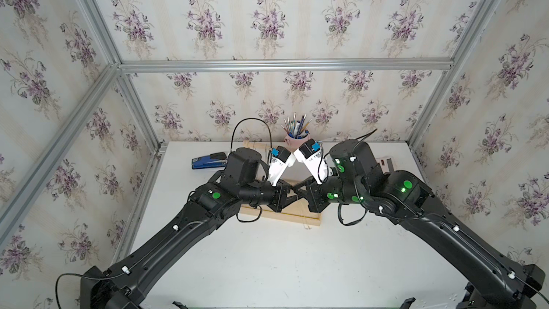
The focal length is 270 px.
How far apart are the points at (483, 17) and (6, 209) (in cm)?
134.8
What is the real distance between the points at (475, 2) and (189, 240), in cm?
108.1
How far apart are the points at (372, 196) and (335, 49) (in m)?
0.688
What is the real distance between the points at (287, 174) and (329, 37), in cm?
57.6
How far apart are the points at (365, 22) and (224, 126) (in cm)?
67.7
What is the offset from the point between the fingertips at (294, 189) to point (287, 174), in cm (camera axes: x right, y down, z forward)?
-1.7, -3.8, -3.0
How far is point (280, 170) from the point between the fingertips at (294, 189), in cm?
6.6
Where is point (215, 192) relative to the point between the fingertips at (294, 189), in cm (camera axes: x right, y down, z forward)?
-16.4, -0.2, -12.1
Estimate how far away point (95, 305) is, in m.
0.409
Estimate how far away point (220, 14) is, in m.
0.862
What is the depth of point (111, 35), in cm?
88.2
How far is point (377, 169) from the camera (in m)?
0.487
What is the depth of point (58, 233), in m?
0.723
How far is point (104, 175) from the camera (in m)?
0.914
